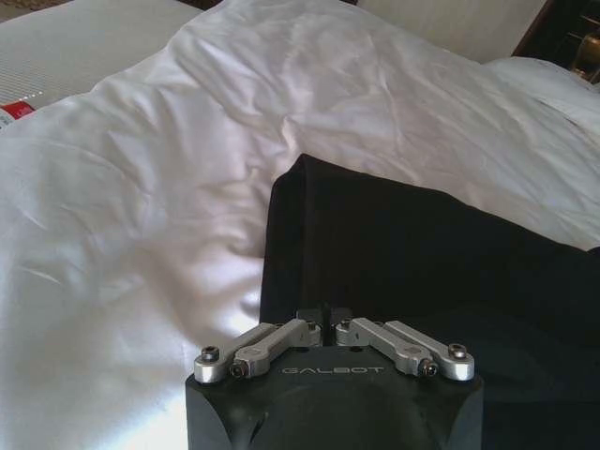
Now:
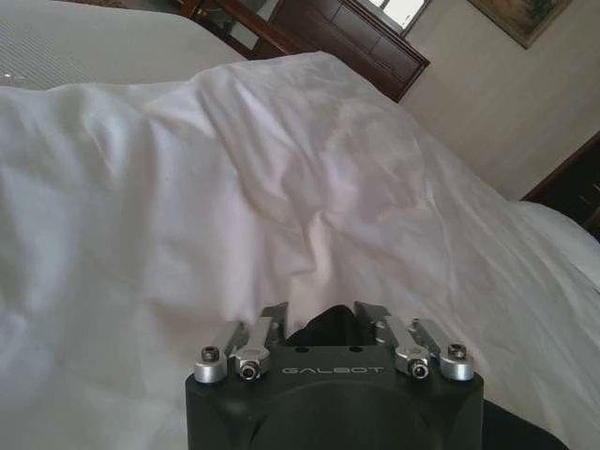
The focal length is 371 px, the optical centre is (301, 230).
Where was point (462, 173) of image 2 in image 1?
[422, 52]
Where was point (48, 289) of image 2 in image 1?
[152, 180]
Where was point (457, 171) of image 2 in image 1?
[416, 51]
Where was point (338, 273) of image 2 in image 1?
[305, 148]
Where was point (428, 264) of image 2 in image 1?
[378, 131]
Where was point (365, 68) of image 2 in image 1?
out of view
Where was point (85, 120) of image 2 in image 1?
[124, 100]
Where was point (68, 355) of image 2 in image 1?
[174, 205]
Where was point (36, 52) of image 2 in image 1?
[37, 69]
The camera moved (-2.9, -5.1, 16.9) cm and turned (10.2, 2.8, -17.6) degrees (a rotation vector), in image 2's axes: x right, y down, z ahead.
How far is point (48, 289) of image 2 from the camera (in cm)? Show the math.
Same point in image 1: (152, 180)
Lens distortion: small
Without the rotation = (152, 180) rotated by (-10.2, -2.8, 17.6) degrees = (146, 200)
Disparity in x = 146 − 48 = 98 px
Pixels from centre = 146 − 301 = -155 px
Depth = (focal length × move right − pixels from centre × move ahead) ÷ disparity = (371 × (-2.9) − (-155) × 16.9) ÷ 98 = (-1075.9 − (-2619.5)) ÷ 98 = 1543.6 ÷ 98 = 15.8 cm
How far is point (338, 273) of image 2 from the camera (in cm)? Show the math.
Same point in image 1: (305, 148)
Lens distortion: small
Without the rotation = (305, 148) rotated by (-10.2, -2.8, 17.6) degrees = (301, 217)
Disparity in y = 217 − 273 = -56 px
Pixels from centre = 217 − 230 = -13 px
Depth = (focal length × move down − pixels from centre × move ahead) ÷ disparity = (371 × (-5.1) − (-13) × 16.9) ÷ (-56) = (-1892.1 − (-219.7)) ÷ (-56) = -1672.4 ÷ (-56) = 29.9 cm
